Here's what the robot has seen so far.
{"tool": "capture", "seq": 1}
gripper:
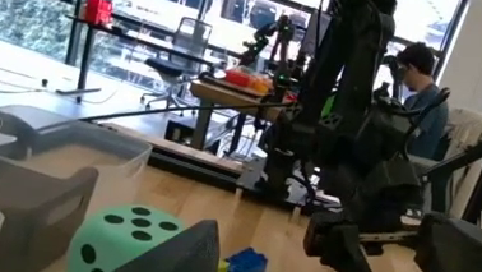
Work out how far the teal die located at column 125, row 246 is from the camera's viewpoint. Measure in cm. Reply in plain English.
Approximately 34.3 centimetres.

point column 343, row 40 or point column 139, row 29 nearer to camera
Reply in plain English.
It's point column 343, row 40.

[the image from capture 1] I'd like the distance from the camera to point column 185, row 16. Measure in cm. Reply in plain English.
Close to 427.0 centimetres.

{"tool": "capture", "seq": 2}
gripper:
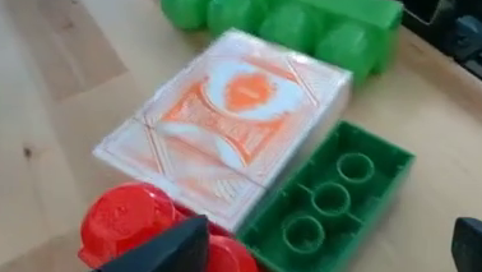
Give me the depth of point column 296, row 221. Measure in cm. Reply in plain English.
Estimated at 12.5 centimetres.

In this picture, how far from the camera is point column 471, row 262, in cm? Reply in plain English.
It's roughly 9.0 centimetres from the lens.

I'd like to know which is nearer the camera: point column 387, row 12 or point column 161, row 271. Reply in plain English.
Point column 161, row 271 is closest.

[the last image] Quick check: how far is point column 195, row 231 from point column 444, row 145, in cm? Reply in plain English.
It comes to 9.0 centimetres.

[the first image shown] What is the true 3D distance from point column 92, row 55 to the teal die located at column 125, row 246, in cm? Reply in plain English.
433.2 centimetres

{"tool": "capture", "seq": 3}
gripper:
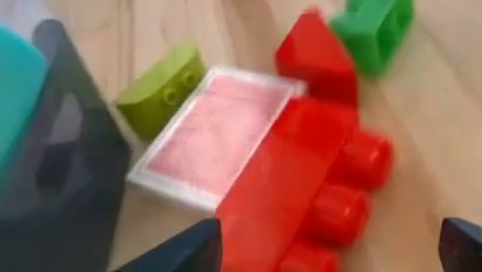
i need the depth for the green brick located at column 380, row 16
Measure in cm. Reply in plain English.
Somewhere near 24.2 centimetres.

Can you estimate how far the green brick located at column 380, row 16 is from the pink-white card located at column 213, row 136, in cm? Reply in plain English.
Roughly 12.2 centimetres in a straight line.

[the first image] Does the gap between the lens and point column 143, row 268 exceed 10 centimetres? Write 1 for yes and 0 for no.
0

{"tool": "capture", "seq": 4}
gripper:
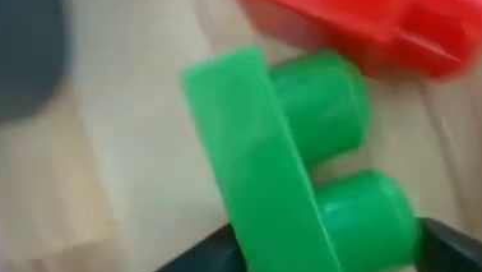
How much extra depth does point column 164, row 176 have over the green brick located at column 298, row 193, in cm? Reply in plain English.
Something like 4.3 centimetres.

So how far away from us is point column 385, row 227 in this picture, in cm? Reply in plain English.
Its depth is about 8.2 centimetres.

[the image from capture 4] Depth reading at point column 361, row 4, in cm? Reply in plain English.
Close to 8.4 centimetres.

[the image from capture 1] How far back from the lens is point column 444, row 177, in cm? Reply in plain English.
It's 67.3 centimetres away.

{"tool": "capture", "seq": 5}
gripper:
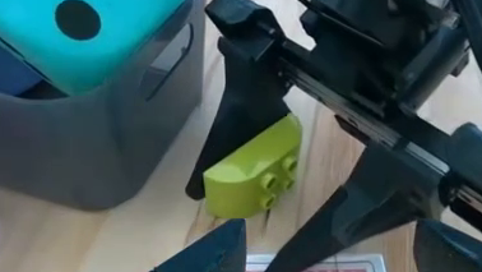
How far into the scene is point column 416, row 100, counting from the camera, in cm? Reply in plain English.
Approximately 18.2 centimetres.

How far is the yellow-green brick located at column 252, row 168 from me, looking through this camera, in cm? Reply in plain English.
The camera is 20.6 centimetres from the yellow-green brick located at column 252, row 168.

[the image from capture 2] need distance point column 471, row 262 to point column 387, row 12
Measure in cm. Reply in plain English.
My estimate is 11.4 centimetres.

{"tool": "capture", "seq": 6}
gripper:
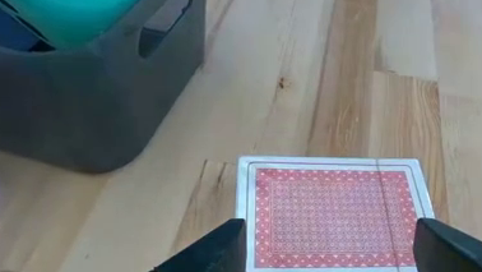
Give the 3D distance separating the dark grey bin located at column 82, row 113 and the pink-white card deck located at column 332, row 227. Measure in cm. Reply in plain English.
Approximately 11.7 centimetres.

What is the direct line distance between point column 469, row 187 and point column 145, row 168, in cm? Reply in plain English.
I'd say 17.4 centimetres.

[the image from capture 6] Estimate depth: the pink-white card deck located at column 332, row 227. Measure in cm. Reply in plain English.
17.7 centimetres from the camera.

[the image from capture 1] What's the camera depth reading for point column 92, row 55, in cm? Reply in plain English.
Approximately 437.0 centimetres.

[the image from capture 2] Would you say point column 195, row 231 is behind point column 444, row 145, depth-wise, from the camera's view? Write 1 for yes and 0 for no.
0

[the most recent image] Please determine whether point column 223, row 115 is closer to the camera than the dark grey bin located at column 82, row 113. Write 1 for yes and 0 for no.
0

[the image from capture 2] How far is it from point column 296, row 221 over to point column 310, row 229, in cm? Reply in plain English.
That's roughly 0.5 centimetres.

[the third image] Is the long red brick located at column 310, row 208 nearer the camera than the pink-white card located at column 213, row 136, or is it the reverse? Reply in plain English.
The long red brick is the nearer one.

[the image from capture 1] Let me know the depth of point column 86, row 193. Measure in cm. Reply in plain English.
Looks like 44.2 centimetres.

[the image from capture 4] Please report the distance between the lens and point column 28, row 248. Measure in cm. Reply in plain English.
About 13.1 centimetres from the camera.

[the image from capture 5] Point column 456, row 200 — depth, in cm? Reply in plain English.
Approximately 16.1 centimetres.

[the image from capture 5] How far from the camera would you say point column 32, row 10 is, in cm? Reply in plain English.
Close to 17.5 centimetres.

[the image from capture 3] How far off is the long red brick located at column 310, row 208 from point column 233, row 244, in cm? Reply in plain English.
I'd say 3.6 centimetres.

